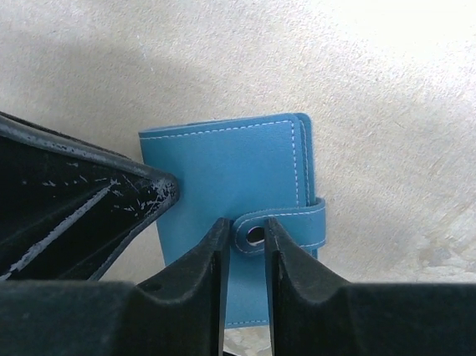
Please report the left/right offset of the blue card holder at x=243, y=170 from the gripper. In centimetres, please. 0.2 cm left
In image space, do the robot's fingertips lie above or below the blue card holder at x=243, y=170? below
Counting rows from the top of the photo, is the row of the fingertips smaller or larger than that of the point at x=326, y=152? larger
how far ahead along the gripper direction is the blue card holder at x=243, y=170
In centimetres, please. 1.7 cm
